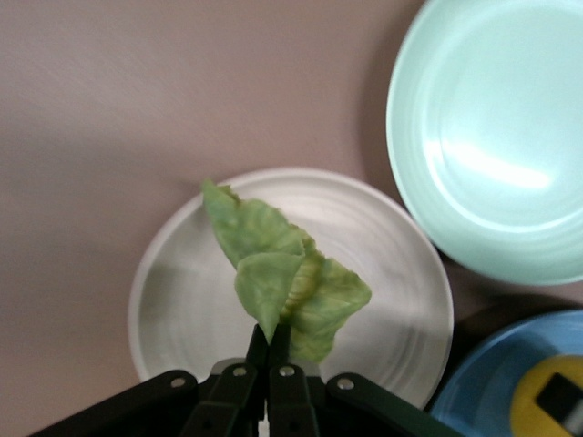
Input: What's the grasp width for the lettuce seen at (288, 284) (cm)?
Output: Roughly 4.0 cm.
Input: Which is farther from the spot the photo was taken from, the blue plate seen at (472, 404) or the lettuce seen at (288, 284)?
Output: The blue plate.
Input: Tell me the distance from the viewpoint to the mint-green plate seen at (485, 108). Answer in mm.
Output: Roughly 216 mm.
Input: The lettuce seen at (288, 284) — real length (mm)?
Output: Roughly 75 mm.
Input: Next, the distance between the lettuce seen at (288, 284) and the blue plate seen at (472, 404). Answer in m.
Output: Roughly 0.191 m.
